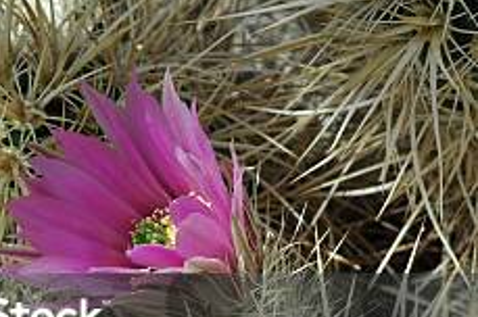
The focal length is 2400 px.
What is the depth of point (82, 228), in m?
0.669
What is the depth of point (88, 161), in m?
0.670
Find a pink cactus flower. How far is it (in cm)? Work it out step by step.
Location: (132, 194)
Edge pixels: (17, 222), (241, 169)
Span in the image = √((241 - 17)² + (222 - 169)²) = 230 px
Actual span ≈ 6.4 cm
Distance = focal length × actual span / span in the image = 2400 × 6.4 / 230 = 66.8 cm
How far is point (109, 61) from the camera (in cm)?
70.5
